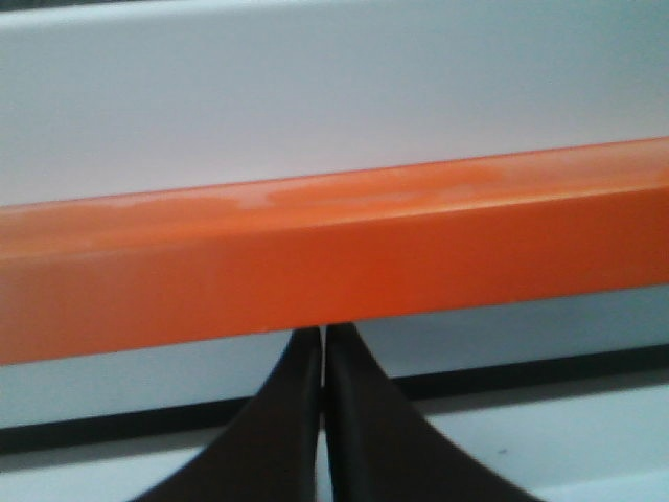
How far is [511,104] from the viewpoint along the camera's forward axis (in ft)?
0.380

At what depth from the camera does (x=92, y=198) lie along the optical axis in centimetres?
11.5

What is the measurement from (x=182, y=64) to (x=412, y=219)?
2.19 inches

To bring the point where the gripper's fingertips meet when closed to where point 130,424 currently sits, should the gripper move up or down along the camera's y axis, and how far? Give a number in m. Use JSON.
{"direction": "down", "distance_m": 0.030}

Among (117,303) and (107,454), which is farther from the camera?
(107,454)

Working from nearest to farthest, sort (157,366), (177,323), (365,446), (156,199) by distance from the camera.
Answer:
1. (365,446)
2. (177,323)
3. (156,199)
4. (157,366)

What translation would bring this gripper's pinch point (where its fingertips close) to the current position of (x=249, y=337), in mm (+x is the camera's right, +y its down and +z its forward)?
(-21, 2, 29)

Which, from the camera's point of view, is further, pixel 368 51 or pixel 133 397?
pixel 133 397

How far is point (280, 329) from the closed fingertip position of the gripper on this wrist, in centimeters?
2.9

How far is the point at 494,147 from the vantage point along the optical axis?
0.394 ft

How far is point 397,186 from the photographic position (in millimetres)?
108

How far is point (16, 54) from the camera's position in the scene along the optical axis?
99 mm

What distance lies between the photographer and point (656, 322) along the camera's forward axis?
6.46 inches

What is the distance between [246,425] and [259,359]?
0.247 feet

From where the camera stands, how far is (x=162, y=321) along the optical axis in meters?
0.091

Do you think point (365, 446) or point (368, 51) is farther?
point (368, 51)

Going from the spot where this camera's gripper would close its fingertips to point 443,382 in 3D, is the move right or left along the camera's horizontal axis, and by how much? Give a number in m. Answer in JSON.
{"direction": "right", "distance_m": 0.037}

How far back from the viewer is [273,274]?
0.298 feet

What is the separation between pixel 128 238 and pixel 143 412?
0.090 meters

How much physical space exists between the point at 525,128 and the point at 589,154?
15 millimetres

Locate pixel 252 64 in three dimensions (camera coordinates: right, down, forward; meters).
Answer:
(-0.014, -0.033, 0.105)

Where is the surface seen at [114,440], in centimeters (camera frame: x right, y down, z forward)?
(-6.4, 6.5, 15.9)

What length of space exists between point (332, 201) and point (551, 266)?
4.2 centimetres

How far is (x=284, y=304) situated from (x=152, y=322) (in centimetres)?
2.3

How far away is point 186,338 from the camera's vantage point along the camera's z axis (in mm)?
93

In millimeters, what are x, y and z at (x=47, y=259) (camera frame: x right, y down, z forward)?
(-46, 5, 87)

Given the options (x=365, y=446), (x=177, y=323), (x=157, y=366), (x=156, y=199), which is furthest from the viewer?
(x=157, y=366)
